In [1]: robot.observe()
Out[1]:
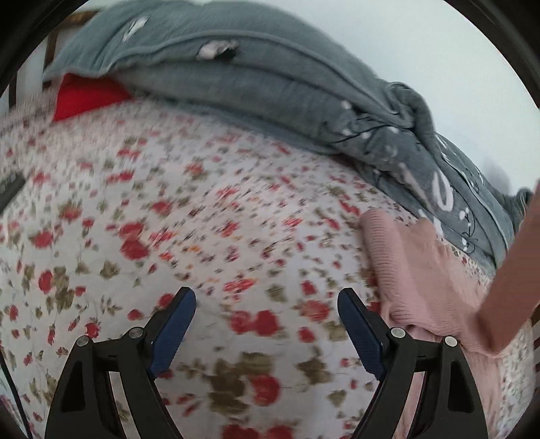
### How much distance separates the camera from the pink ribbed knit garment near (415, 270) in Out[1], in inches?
9.1

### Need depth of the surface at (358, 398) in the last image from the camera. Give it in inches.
4.0

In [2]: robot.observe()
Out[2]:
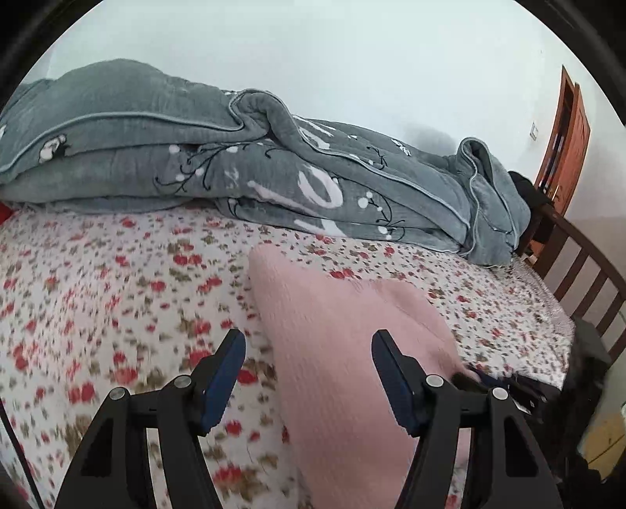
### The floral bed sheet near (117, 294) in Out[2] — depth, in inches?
8.1

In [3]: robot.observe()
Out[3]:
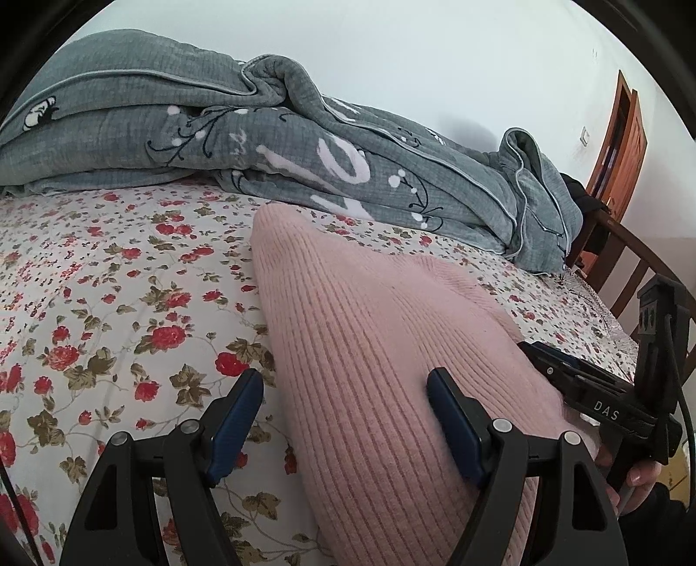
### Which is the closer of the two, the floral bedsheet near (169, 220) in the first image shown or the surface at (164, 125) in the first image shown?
floral bedsheet near (169, 220) in the first image shown

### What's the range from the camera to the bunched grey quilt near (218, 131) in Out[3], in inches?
10.8

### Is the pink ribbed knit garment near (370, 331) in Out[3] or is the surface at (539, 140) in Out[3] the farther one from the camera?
surface at (539, 140) in Out[3]

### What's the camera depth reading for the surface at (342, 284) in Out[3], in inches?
5.5

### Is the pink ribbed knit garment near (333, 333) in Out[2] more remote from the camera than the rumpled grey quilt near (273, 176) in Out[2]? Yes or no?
No

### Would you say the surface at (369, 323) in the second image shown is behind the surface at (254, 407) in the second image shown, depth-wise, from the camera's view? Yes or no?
Yes

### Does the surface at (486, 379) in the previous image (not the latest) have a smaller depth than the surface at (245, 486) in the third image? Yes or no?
No

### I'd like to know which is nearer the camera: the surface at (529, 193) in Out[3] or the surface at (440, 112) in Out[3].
surface at (529, 193) in Out[3]

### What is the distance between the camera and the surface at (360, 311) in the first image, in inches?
3.4

